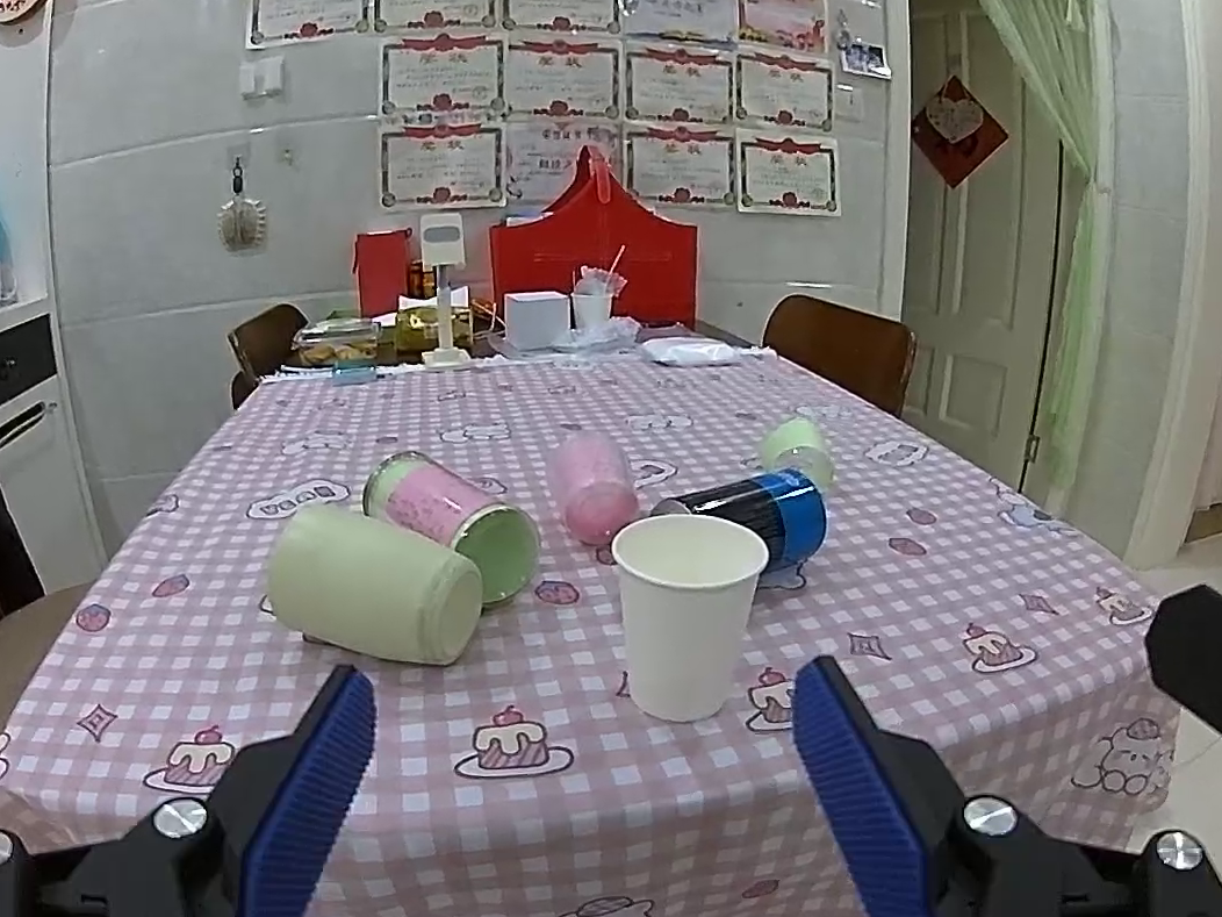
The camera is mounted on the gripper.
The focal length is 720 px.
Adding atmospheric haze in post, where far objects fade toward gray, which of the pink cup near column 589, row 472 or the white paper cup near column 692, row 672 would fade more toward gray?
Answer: the pink cup
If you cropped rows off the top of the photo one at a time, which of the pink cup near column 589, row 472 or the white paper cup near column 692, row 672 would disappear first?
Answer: the pink cup
